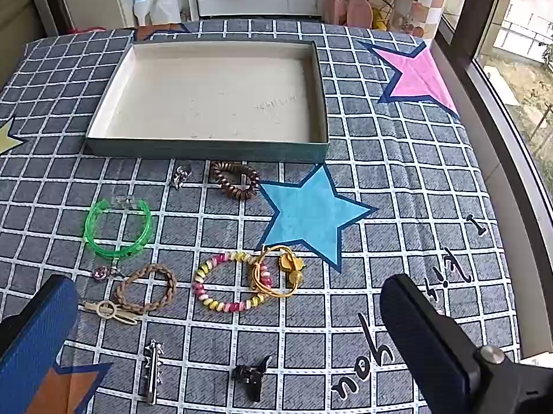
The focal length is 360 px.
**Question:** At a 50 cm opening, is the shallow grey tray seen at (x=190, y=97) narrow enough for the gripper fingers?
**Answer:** Yes.

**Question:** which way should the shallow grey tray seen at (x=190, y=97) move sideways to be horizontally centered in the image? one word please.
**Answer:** Right.

